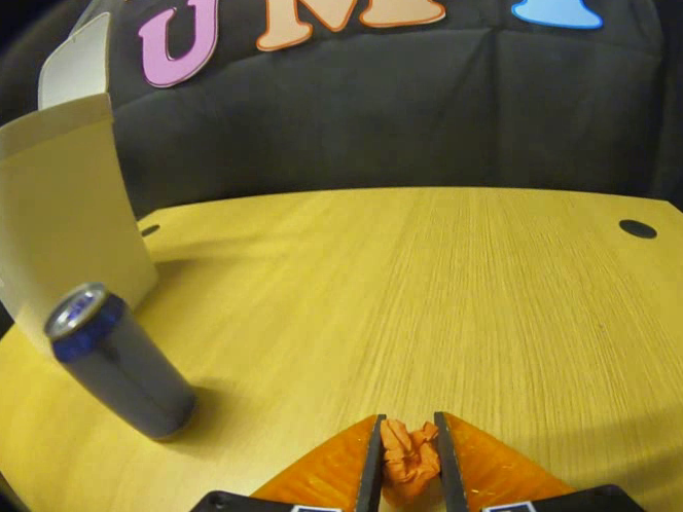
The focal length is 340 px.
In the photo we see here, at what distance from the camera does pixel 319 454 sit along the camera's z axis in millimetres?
104

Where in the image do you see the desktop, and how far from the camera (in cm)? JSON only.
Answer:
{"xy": [537, 315], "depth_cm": 23.0}

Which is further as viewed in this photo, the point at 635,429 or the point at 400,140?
the point at 400,140

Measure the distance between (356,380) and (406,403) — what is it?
40 millimetres

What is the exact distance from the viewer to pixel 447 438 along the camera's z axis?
4.30 inches

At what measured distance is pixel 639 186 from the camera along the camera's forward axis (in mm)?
462

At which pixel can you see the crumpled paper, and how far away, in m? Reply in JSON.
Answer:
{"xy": [409, 453], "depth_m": 0.111}

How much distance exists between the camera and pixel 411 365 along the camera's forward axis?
21.2 centimetres

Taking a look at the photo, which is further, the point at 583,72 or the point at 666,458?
the point at 583,72

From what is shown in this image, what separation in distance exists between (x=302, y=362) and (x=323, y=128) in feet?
1.771

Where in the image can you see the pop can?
(117,373)

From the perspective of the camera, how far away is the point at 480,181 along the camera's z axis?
0.589 metres

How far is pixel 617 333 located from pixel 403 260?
0.721 ft

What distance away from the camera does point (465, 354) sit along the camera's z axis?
0.210 meters

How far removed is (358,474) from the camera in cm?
8.9

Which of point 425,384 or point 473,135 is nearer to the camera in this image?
point 425,384

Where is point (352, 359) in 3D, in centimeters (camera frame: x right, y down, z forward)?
(0.6, 8.2, 22.8)

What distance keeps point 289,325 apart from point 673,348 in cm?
32.0

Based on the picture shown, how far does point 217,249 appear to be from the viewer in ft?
1.528

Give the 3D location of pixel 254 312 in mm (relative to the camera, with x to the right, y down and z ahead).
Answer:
(-82, 56, 305)
